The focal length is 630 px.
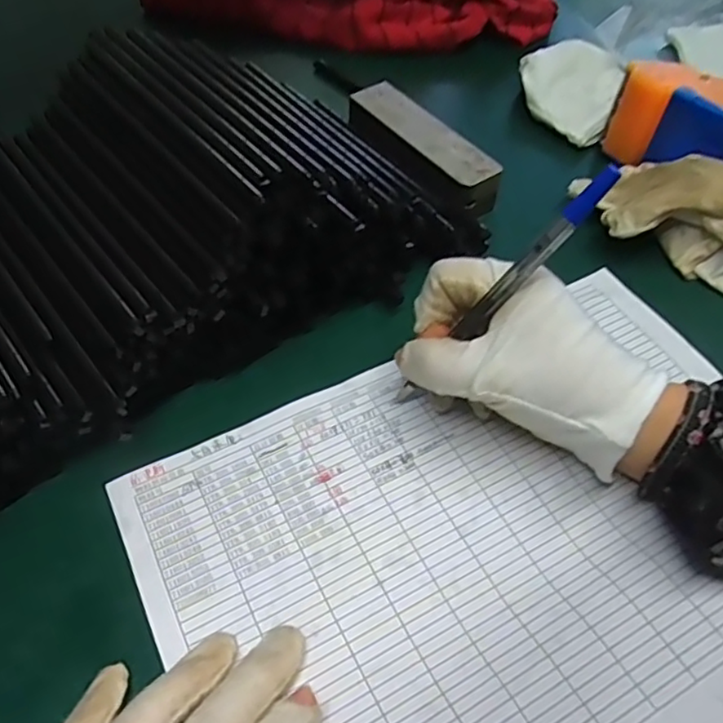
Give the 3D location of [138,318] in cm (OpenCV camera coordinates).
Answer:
(-9.7, -1.9, 27.5)

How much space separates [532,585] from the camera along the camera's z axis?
259 mm

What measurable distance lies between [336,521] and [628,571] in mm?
123

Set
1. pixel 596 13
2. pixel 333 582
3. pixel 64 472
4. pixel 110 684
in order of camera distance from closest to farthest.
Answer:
pixel 110 684, pixel 333 582, pixel 64 472, pixel 596 13

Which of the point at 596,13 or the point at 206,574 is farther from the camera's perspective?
the point at 596,13

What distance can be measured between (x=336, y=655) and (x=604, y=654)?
0.101 m

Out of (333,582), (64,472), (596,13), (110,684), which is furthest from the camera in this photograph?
(596,13)

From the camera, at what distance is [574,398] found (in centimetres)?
25.1

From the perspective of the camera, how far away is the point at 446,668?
0.239 meters

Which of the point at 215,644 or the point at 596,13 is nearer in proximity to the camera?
the point at 215,644

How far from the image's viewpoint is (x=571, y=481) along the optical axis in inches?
11.39

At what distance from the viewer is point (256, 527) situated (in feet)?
0.897

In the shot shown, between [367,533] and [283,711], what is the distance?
0.258 feet

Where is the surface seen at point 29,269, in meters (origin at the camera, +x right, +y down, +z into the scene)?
(-0.161, -0.044, 0.306)

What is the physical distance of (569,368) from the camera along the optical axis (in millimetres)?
250

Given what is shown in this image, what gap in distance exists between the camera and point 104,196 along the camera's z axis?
0.315 metres

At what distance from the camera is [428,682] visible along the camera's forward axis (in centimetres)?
23.6

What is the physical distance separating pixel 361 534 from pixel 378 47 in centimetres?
41.6

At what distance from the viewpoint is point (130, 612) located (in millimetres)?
251

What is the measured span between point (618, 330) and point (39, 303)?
0.298 metres

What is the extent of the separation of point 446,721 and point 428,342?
0.485 ft

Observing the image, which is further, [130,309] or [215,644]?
[130,309]

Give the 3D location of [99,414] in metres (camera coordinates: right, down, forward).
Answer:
(-0.112, 0.023, 0.271)
